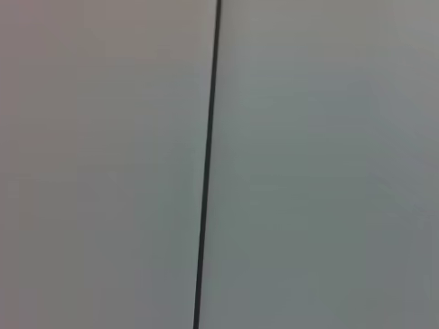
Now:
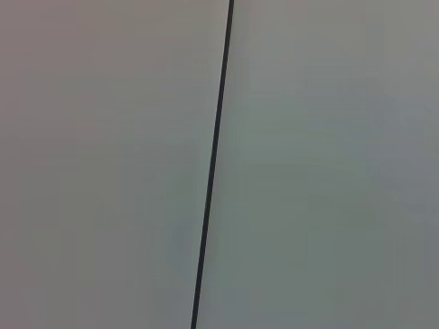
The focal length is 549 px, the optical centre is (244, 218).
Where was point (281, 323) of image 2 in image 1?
[285, 313]
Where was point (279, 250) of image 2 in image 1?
[278, 236]
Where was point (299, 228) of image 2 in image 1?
[297, 211]
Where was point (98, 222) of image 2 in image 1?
[83, 218]
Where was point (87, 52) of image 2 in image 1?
[57, 34]
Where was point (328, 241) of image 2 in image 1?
[329, 224]
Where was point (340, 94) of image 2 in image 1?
[333, 66]
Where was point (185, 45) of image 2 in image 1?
[164, 22]
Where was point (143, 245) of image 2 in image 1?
[133, 240]
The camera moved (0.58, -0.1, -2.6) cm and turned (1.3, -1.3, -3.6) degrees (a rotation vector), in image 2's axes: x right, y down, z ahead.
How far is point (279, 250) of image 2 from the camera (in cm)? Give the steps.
Same point in image 1: (278, 236)
Lens distortion: small
With the camera's turn undone = (278, 236) rotated by (-1.3, 1.3, 3.6) degrees = (289, 251)
Shift in x = 289 − 279 = 10 px
Pixels from centre = 289 − 244 = 45 px
Depth = (focal length × move right − pixels from centre × move ahead) / shift = (549 × 0.58 − 45 × (-2.6)) / 10 = (318.42 − (-117)) / 10 = 435.42 / 10 = 43.5 cm
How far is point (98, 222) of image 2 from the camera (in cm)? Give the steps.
Same point in image 1: (83, 218)
Lens distortion: small
With the camera's turn undone = (83, 218) rotated by (-1.3, 1.3, 3.6) degrees = (96, 221)
Shift in x = 96 − 98 = -2 px, too small to triangulate
Estimated depth ≈ 37.7 cm
